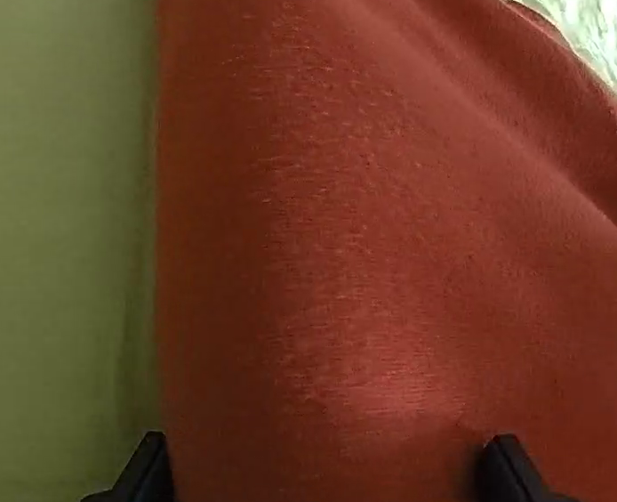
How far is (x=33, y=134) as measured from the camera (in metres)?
0.14

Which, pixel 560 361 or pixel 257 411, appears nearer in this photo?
pixel 257 411

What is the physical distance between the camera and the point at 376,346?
10.9 cm

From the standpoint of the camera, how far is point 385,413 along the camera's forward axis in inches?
4.08

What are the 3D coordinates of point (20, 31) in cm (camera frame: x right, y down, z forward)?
(-9.7, -7.5, 15.6)

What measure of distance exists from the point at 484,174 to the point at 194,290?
0.09 meters

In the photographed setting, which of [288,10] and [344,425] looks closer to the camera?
[344,425]

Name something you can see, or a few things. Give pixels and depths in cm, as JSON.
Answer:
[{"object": "rust-red knitted garment", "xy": [395, 271], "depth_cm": 12.0}]

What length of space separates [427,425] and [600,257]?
3.97 inches

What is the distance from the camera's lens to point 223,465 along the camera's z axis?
0.10 m

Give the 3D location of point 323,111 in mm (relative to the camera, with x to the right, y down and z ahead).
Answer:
(3, -33, 128)

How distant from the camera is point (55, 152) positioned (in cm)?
14.1

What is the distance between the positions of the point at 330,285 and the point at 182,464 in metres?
0.05

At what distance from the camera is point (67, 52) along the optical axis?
0.16 meters

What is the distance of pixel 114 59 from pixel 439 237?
118 mm

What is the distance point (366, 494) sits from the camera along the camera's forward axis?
95mm

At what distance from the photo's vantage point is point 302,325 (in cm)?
10.5
